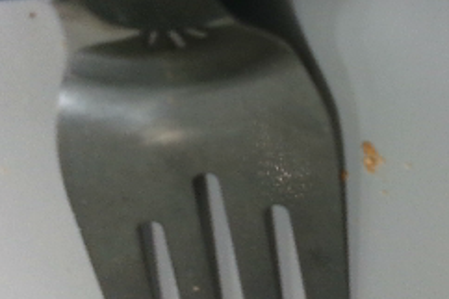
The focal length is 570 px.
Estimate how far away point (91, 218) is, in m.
0.09
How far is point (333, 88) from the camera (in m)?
0.09
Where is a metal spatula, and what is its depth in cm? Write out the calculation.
Position in the image: (167, 104)
Edge pixels: (59, 154), (334, 140)
Size in pixels = √((334 − 59)² + (154 − 140)²) = 275 px
Physical size ≈ 4.0 cm
Distance from the camera = focal length × physical size ÷ size in pixels = 570 × 4.0 ÷ 275 = 8.3 cm
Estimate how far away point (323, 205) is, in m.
0.09
